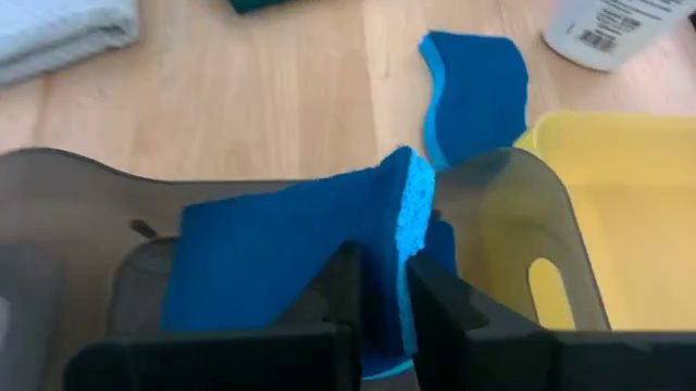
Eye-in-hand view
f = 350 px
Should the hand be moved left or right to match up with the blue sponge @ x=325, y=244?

left

